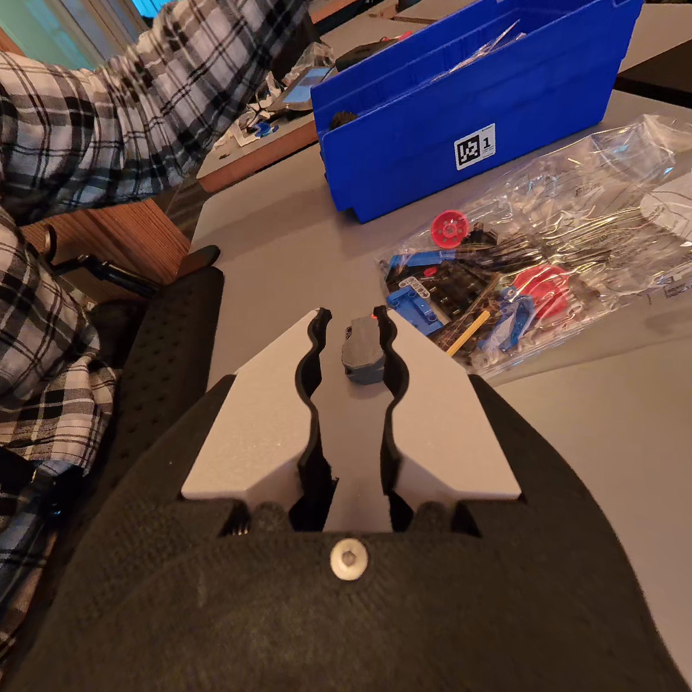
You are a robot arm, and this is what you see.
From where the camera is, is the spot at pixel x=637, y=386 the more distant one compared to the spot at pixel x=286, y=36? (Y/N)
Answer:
N.
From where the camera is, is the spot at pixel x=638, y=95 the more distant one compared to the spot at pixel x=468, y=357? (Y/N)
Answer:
Y.
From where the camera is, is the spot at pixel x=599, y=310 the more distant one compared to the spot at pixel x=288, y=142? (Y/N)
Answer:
N.
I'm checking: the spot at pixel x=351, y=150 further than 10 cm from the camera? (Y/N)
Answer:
Y.
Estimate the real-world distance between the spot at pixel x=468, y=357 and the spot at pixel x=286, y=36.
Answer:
Approx. 40 cm.
